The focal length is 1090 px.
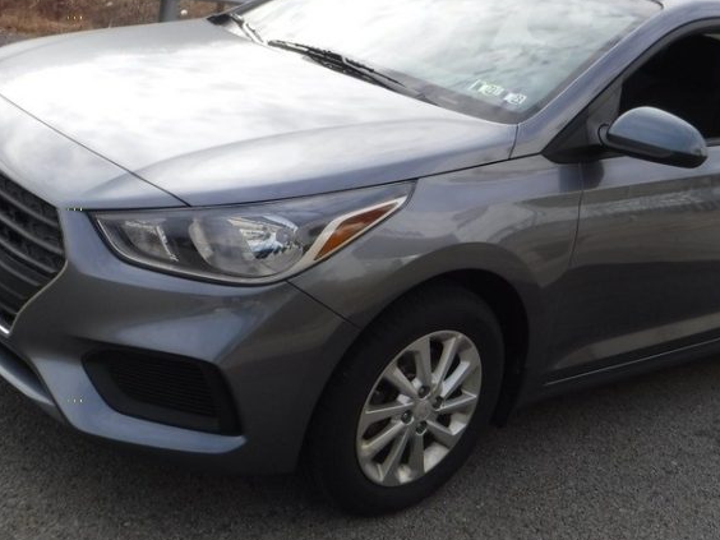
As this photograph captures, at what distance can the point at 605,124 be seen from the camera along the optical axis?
3574mm

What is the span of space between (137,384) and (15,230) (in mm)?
538

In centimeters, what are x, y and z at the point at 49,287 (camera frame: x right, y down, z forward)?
(-81, 4, 289)

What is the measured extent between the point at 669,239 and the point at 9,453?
7.58ft

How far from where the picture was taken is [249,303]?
9.21 ft

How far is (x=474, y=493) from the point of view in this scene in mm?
3638

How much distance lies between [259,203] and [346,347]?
1.51 ft

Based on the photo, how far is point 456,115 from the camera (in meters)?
3.49

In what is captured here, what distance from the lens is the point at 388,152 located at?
10.3 ft

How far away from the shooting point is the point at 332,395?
302 centimetres

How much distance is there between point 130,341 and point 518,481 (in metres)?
1.57

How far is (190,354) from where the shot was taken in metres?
2.81

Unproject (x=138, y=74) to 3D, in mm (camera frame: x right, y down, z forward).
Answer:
(-727, -643, 3595)

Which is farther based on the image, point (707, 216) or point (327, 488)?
point (707, 216)

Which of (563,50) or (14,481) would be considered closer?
(14,481)

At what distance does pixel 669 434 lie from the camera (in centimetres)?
439

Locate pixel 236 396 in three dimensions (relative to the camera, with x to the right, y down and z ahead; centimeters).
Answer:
(-32, 33, 286)

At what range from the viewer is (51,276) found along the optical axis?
2.90m

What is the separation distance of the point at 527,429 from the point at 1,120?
2.21 metres

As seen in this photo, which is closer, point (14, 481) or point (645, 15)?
point (14, 481)

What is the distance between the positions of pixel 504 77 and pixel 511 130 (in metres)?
0.40
